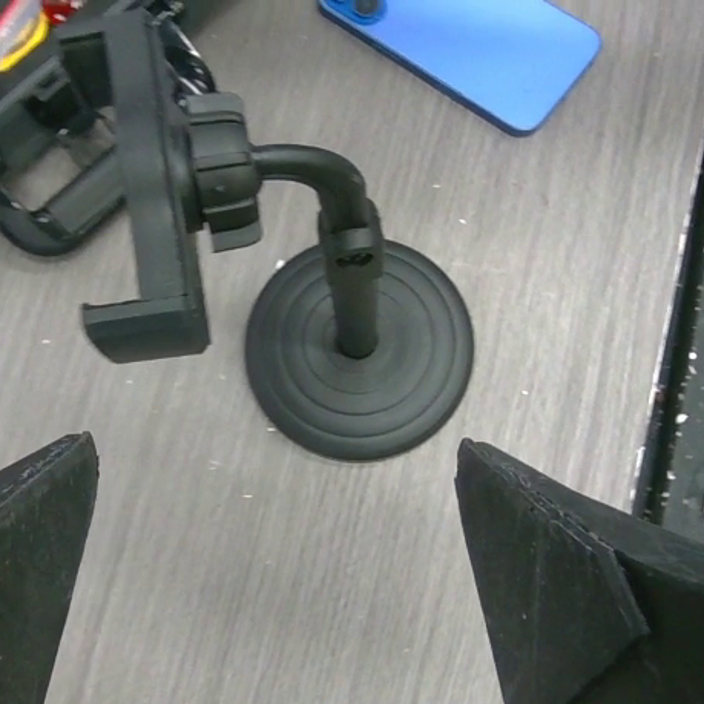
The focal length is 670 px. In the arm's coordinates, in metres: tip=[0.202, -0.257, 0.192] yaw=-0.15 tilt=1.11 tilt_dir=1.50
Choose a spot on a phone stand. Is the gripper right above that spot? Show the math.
Phone stand: at (359, 336)
Where the gripper would land: (330, 492)
Offset right in the image ≈ 0.017 m
Offset up in the image ≈ 0.062 m
Image right, in the arm's axes = (cos(yaw), sin(yaw)) = (cos(-0.15), sin(-0.15)) = (0.989, -0.149)
Image up, in the arm's axes = (-sin(yaw), cos(yaw)) = (0.149, 0.989)
Move = offset right * image right + offset up * image up = 0.017 * (0.989, -0.149) + 0.062 * (0.149, 0.989) = (0.026, 0.059) m
Target = tip + move = (0.202, -0.257) + (0.026, 0.059) = (0.228, -0.198) m
Distance to move = sqrt(0.026^2 + 0.059^2) = 0.064 m
Lined up (within 0.02 m)? 0.064 >= 0.02, so no
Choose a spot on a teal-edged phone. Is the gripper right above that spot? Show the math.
Teal-edged phone: at (503, 52)
Where the gripper would land: (330, 492)
Offset right in the image ≈ 0.096 m
Offset up in the image ≈ 0.229 m
Image right, in the arm's axes = (cos(yaw), sin(yaw)) = (cos(-0.15), sin(-0.15)) = (0.989, -0.149)
Image up, in the arm's axes = (-sin(yaw), cos(yaw)) = (0.149, 0.989)
Move = offset right * image right + offset up * image up = 0.096 * (0.989, -0.149) + 0.229 * (0.149, 0.989) = (0.129, 0.212) m
Target = tip + move = (0.202, -0.257) + (0.129, 0.212) = (0.331, -0.045) m
Distance to move = sqrt(0.129^2 + 0.212^2) = 0.248 m
Lined up (within 0.02 m)? 0.248 >= 0.02, so no
